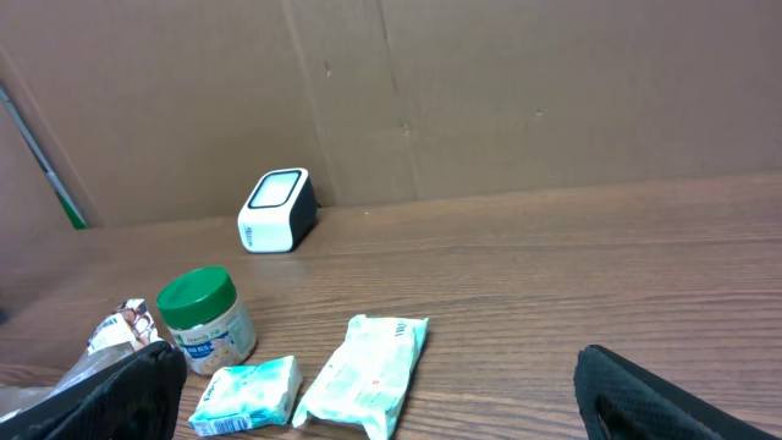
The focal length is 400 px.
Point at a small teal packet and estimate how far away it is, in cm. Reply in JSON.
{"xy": [248, 397], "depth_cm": 30.0}
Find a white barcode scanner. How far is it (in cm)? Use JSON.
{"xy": [277, 214], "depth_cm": 56.4}
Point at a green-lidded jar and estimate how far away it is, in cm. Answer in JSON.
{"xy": [199, 303], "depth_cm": 34.3}
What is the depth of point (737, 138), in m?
0.499
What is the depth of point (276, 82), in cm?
63.2
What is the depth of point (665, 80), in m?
0.491
